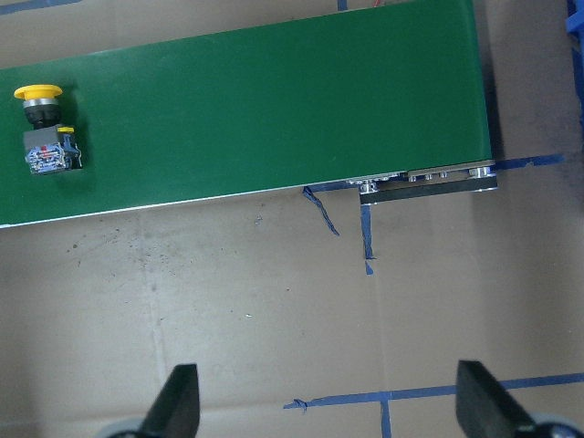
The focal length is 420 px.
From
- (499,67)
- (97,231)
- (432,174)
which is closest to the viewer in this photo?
(432,174)

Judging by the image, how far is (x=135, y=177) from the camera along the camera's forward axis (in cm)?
40.5

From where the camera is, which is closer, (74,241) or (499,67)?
(499,67)

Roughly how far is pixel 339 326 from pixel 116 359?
10.21 inches

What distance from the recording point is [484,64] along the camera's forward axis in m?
0.45

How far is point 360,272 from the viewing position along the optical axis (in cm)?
46.8

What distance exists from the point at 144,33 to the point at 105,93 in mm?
107

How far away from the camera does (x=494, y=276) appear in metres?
0.46

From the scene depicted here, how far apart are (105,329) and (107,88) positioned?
26.8 centimetres

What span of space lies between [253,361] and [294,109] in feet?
0.92

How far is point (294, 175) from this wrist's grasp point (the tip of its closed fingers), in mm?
254

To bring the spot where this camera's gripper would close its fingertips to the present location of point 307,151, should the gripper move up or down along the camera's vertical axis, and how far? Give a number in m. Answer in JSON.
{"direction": "up", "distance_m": 0.121}

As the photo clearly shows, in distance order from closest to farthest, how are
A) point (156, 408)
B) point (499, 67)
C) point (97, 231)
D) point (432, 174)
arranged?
point (156, 408), point (432, 174), point (499, 67), point (97, 231)

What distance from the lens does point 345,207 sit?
0.47m

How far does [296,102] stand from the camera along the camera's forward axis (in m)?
0.39

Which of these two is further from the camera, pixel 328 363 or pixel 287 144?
pixel 328 363

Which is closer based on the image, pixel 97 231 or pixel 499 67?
pixel 499 67

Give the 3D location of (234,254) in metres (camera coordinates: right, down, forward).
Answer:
(-0.067, 0.039, 0.474)

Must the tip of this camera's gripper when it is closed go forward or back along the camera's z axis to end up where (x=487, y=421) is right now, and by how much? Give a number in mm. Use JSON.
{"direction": "back", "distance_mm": 39}

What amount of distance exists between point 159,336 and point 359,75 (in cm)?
35.3

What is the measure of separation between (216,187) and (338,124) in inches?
5.01

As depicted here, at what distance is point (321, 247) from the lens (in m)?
0.47

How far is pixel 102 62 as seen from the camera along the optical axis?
1.317 ft

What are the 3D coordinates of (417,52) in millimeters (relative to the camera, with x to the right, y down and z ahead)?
(112, -151, 385)

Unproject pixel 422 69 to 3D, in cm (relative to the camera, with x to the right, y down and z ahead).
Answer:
(11.6, -13.6, 38.5)

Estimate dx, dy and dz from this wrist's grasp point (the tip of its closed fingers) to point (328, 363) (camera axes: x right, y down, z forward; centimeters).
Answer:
(2.7, 10.4, 31.4)

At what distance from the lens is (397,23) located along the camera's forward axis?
384 millimetres
